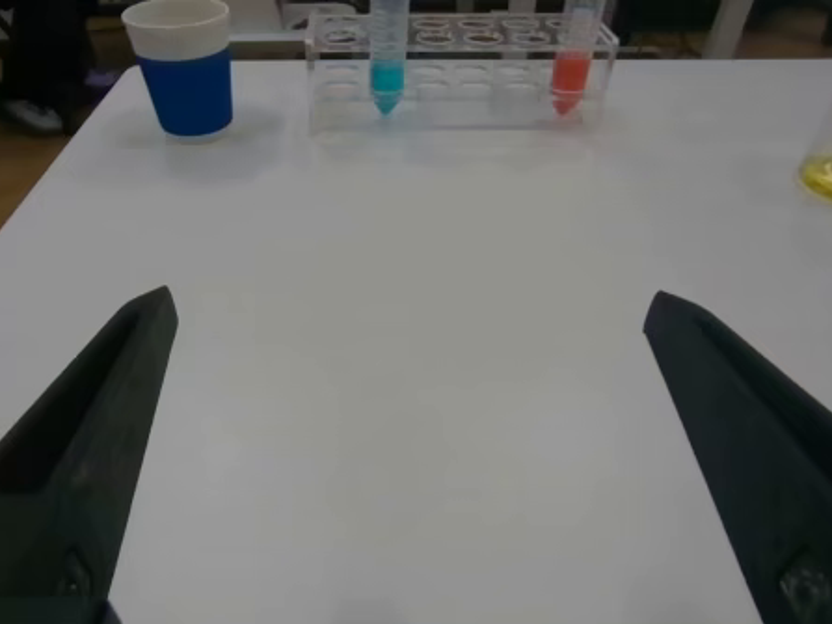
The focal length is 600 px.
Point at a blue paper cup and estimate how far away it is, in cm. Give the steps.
Location: (177, 28)
Endpoints: (142, 72), (230, 68)
Size in pixels = sqrt((230 - 142)^2 + (72 - 68)^2) = 88 px
Real size ≈ 6.4 cm
Depth = focal length * real size / size in pixels = 600 * 6.4 / 88 = 43.6 cm
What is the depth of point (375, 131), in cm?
49.7
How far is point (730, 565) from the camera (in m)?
0.231
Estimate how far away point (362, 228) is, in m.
0.397
